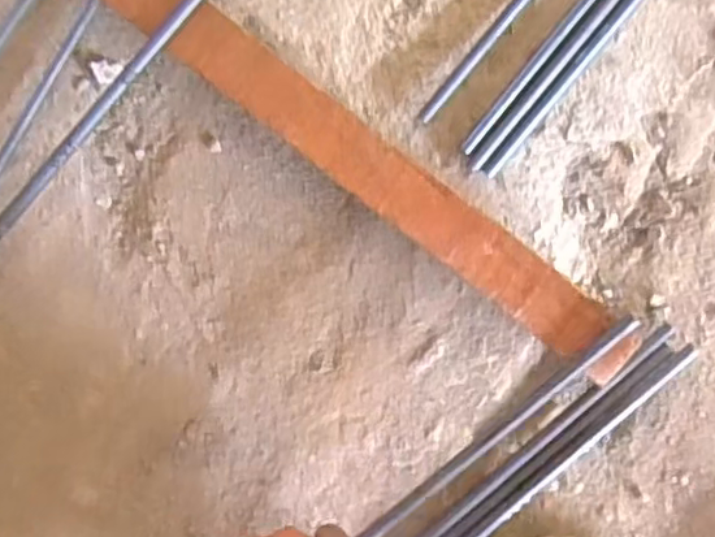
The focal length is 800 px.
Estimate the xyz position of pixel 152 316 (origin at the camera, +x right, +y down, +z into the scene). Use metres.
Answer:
(-0.128, 0.030, 0.511)

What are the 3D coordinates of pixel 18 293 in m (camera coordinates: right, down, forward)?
(-0.215, 0.015, 0.523)

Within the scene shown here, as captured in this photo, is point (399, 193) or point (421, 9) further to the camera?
point (421, 9)

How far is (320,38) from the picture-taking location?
1.602 ft

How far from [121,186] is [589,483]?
34.5 cm

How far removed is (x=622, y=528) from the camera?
1.622ft

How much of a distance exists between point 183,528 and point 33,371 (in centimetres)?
13.9

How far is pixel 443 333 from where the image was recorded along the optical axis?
0.486 metres

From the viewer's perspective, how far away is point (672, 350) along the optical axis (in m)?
0.463

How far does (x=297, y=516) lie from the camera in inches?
19.85

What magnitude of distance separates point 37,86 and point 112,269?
12.4cm

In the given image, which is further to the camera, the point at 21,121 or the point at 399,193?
the point at 21,121

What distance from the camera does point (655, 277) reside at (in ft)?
1.570

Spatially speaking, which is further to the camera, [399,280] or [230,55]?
[399,280]

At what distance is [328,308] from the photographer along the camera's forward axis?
497 mm

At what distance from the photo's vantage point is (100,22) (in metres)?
0.501

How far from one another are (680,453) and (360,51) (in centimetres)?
31.3

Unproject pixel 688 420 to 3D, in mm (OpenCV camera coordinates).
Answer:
(201, 92, 482)

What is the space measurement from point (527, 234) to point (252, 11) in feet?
0.709

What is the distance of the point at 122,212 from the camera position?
0.514 meters

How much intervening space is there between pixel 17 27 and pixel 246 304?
0.224 metres
